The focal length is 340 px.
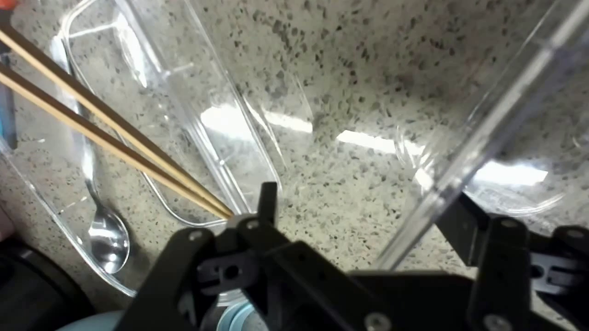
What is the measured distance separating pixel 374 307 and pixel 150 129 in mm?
199

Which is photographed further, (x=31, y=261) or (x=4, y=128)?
(x=31, y=261)

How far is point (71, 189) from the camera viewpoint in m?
0.285

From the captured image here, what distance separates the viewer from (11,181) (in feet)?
1.002

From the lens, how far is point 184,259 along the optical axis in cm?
10.0

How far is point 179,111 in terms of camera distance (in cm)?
21.4

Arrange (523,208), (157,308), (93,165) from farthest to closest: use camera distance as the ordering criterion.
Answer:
(93,165) → (523,208) → (157,308)

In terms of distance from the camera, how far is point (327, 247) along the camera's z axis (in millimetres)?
229

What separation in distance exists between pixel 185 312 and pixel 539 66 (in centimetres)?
16.3

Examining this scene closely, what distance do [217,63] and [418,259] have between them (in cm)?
17.0

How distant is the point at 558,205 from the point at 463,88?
0.077 metres

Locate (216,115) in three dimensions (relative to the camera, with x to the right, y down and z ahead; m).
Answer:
(-0.049, -0.031, 0.206)

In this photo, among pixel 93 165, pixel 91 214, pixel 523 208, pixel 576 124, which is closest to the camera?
pixel 576 124

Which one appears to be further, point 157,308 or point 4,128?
point 4,128

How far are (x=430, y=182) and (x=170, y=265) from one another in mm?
143

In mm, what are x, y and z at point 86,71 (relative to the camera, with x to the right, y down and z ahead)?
(-137, -62, 220)

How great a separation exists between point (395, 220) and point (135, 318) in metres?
0.160

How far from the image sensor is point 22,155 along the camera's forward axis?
283mm

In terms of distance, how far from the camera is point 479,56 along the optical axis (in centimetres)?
15.1

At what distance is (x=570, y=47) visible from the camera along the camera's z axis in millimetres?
136

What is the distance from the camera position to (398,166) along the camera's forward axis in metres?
0.188

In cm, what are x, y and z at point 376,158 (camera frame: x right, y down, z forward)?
(4.5, -0.4, 19.0)

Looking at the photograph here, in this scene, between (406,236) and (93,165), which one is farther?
(93,165)
